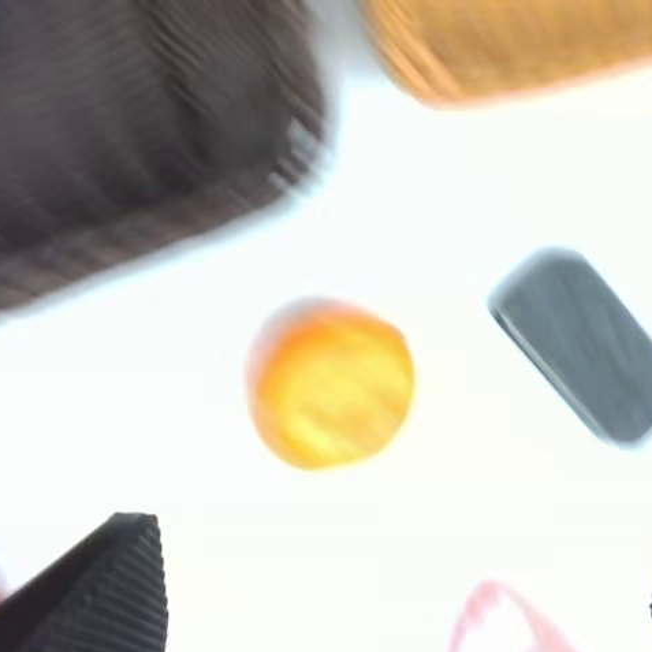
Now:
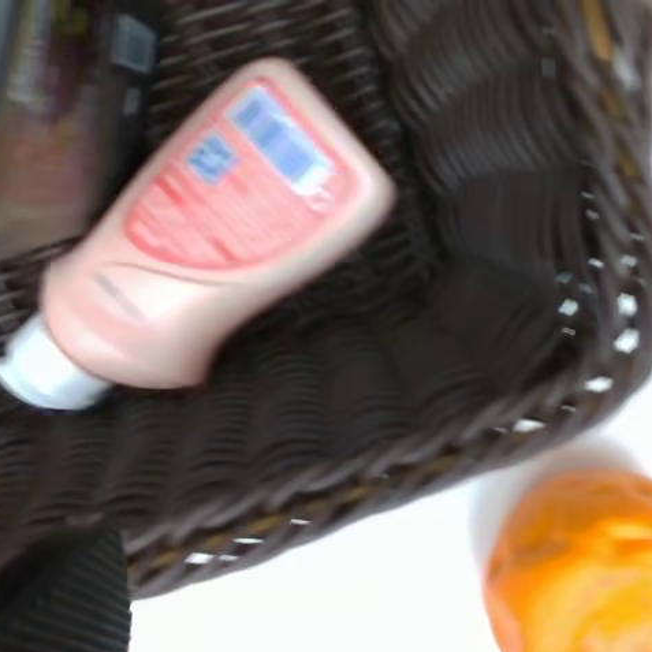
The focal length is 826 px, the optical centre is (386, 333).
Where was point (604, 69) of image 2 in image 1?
out of view
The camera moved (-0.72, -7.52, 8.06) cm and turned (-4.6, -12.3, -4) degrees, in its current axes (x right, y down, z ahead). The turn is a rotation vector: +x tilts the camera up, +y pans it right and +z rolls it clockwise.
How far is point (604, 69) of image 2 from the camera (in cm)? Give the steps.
Same point in image 1: out of view, so can't triangulate
Depth by eye ≈ 16.1 cm
